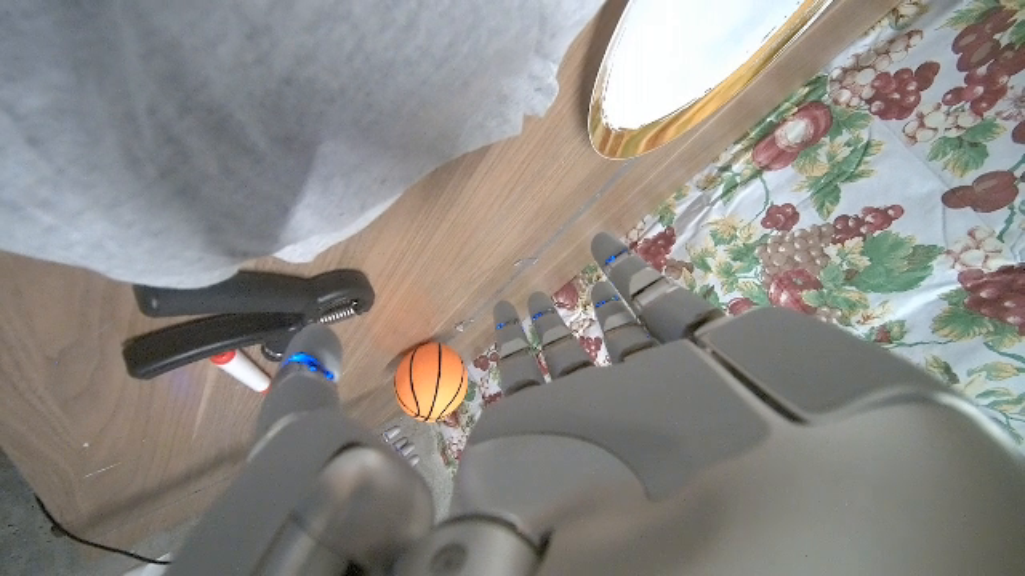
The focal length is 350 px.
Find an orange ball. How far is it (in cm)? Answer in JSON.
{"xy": [433, 376], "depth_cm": 53.0}
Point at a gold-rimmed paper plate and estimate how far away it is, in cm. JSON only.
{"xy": [692, 48], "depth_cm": 27.6}
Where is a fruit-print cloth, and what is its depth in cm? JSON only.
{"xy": [849, 221], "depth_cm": 49.0}
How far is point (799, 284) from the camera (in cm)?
53.6
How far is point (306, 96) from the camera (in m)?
0.085
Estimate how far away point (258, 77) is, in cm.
8.0
